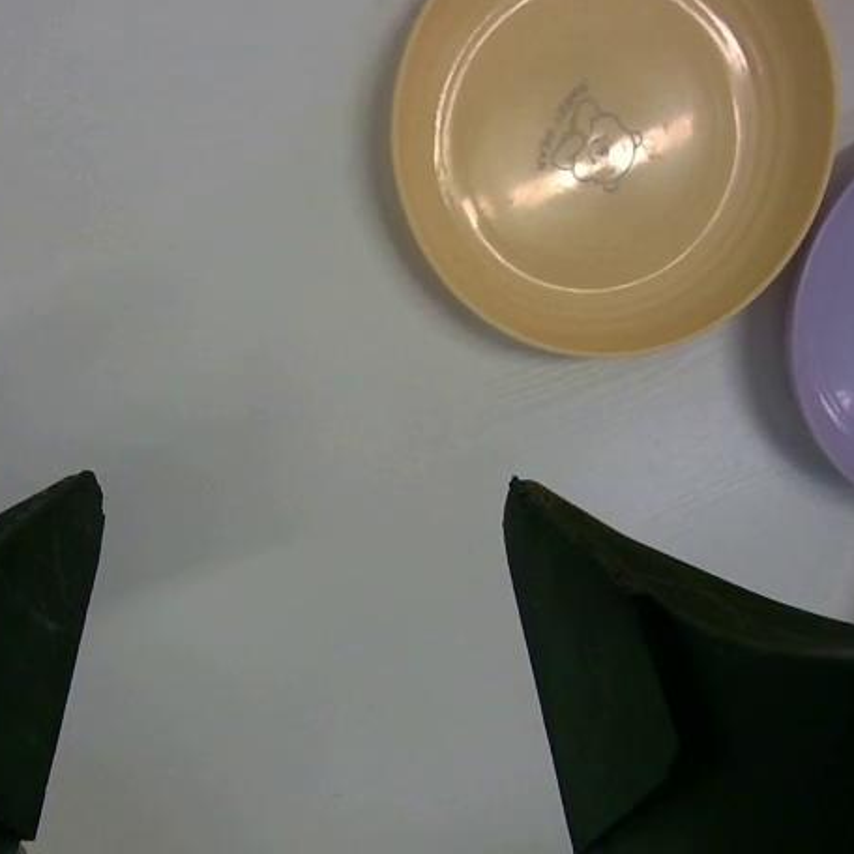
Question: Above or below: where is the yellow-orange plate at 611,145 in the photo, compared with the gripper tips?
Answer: In the photo, the yellow-orange plate at 611,145 is above the gripper tips.

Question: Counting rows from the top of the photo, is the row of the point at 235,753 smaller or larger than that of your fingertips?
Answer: The row number is larger for the point at 235,753.

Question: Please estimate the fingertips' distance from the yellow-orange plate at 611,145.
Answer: I'd put it at 10.6in.

